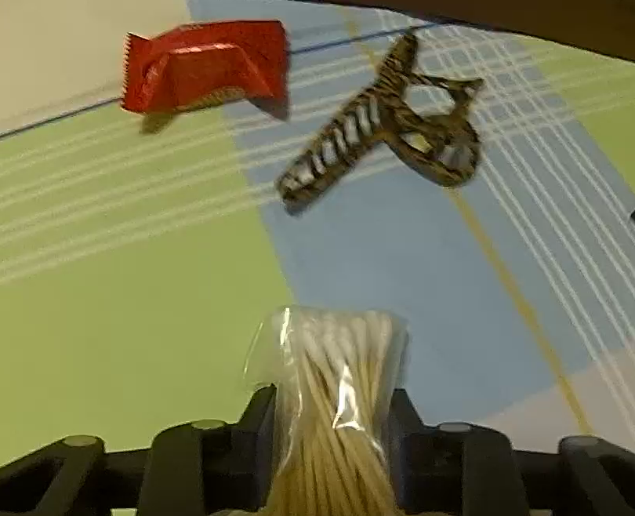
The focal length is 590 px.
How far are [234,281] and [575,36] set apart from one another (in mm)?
202

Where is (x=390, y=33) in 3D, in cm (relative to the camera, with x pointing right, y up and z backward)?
(3.3, 10.4, -25.6)

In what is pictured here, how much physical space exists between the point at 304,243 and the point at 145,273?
55 millimetres

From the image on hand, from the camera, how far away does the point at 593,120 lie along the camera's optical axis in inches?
9.21

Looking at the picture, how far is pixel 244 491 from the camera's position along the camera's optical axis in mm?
102

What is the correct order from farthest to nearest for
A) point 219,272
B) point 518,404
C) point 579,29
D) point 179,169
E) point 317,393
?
1. point 579,29
2. point 179,169
3. point 219,272
4. point 518,404
5. point 317,393

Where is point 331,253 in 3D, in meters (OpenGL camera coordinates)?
(0.005, 0.002, -0.198)

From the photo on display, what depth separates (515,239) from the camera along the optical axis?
20.2cm

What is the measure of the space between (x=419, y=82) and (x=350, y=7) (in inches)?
2.49

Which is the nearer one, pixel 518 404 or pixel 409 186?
pixel 518 404

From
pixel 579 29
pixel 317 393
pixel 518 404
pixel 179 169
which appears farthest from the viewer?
pixel 579 29

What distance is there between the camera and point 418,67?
24.5 centimetres

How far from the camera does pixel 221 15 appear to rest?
26.0 centimetres

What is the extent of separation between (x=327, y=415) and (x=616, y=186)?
0.513 feet

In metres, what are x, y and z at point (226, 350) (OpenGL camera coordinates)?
(-0.029, -0.029, -0.180)

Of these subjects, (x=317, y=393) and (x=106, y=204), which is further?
(x=106, y=204)

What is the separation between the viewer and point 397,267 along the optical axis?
196 millimetres

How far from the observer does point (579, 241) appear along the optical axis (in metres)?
0.20

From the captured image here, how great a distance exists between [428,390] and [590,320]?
0.06 metres

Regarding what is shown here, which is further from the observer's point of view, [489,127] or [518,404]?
[489,127]

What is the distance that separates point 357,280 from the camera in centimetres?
19.3

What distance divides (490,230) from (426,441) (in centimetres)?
11.5

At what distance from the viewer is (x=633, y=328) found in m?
0.18
